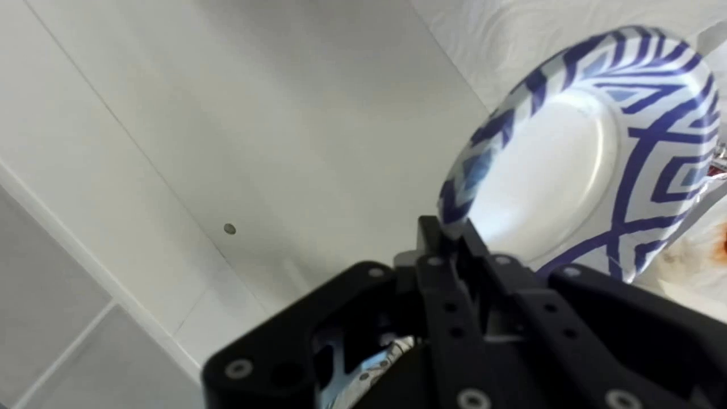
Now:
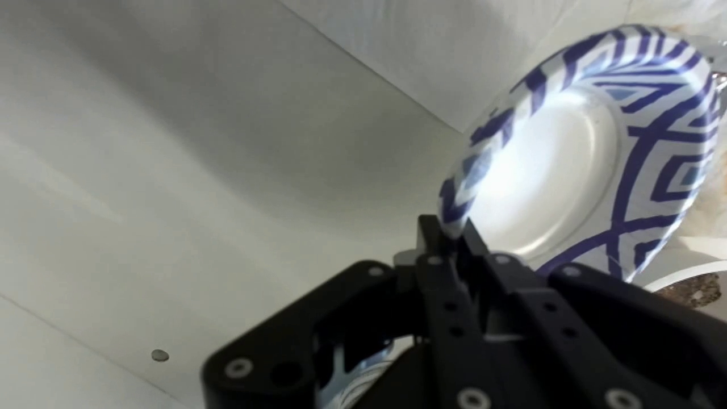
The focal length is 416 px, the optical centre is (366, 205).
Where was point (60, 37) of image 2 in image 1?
out of view
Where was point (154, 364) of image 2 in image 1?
[223, 233]
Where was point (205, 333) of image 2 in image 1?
[267, 223]
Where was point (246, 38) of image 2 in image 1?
[374, 19]
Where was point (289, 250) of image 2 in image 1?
[349, 184]
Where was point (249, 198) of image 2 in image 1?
[334, 136]
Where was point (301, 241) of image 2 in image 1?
[360, 180]
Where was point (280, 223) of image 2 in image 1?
[350, 162]
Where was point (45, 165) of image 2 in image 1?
[200, 64]
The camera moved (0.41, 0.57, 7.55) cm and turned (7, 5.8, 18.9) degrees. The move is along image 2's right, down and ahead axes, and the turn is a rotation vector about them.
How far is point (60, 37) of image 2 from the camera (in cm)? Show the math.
Same point in image 1: out of view, so can't triangulate
Depth ~ 21.8 cm
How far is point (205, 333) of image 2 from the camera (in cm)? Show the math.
Same point in image 1: (267, 223)
Lens distortion: small
Corrected for the turn = (267, 223) rotated by (-7, -5.8, -18.9) degrees = (240, 315)
Disparity in x = 240 - 205 = 35 px
Pixels from centre = 240 - 366 = -126 px
Depth = (focal length * move right - pixels from centre * move ahead) / disparity = (416 * 0.41 - (-126) * 7.55) / 35 = (170.56 - (-951.3)) / 35 = 1121.86 / 35 = 32.1 cm
